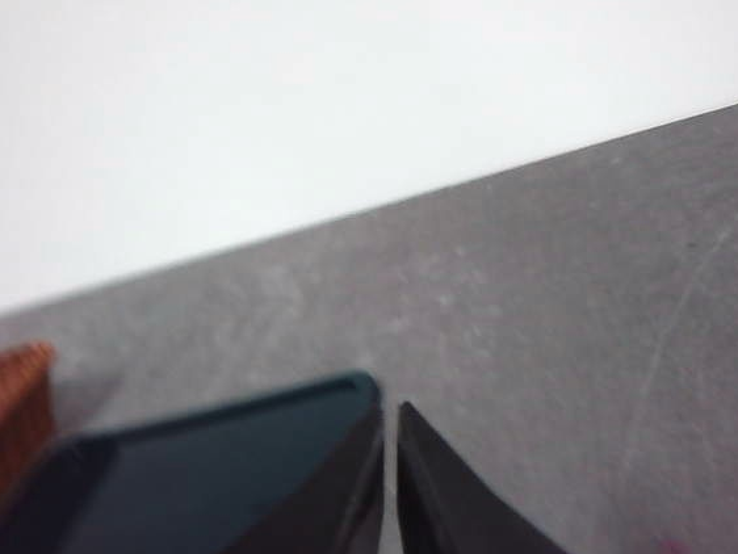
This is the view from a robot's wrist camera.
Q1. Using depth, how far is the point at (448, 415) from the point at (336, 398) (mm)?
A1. approx. 84 mm

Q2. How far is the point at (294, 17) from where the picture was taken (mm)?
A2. approx. 646 mm

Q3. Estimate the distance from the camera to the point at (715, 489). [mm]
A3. approx. 255 mm

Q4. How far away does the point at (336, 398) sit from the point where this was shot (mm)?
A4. approx. 401 mm

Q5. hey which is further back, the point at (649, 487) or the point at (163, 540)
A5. the point at (163, 540)

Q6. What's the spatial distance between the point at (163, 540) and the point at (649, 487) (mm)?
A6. approx. 259 mm

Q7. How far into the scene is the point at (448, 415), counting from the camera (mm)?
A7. approx. 355 mm

